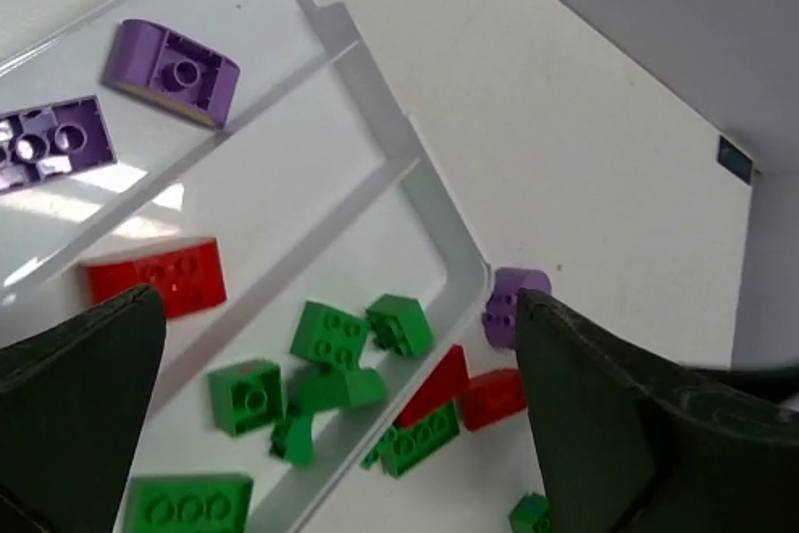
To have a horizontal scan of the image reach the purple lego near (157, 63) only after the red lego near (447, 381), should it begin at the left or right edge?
right
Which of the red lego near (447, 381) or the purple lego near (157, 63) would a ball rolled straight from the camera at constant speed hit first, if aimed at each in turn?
the purple lego
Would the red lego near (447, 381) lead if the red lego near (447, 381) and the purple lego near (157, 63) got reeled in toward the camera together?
no
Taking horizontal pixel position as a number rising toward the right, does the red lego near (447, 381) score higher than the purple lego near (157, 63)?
yes
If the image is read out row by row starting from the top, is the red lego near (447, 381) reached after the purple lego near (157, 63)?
yes
